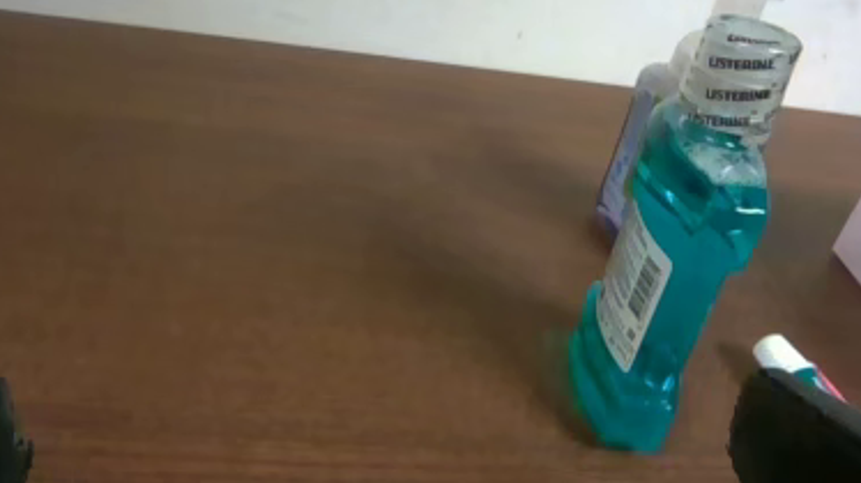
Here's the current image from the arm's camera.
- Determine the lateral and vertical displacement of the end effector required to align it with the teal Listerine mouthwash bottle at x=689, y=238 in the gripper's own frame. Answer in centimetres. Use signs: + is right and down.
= (10.8, 7.3)
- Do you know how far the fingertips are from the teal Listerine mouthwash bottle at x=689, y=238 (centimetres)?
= 20.1
